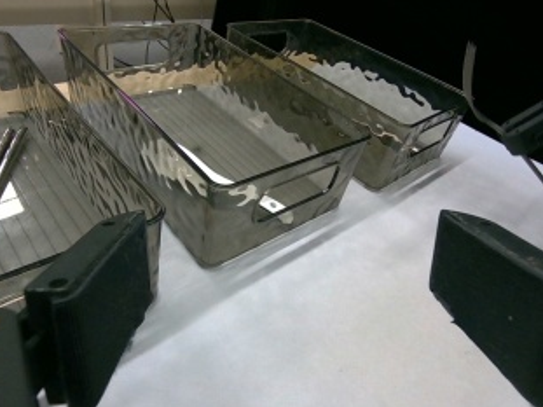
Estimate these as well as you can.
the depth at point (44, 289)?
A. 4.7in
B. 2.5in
B. 2.5in
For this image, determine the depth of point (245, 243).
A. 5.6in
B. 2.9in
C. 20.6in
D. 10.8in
D. 10.8in
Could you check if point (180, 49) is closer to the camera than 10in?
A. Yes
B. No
B. No
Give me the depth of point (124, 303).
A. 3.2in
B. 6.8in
A. 3.2in
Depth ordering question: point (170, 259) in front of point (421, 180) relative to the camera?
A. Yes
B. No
A. Yes
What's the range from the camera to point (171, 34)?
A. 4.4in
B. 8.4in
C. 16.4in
C. 16.4in
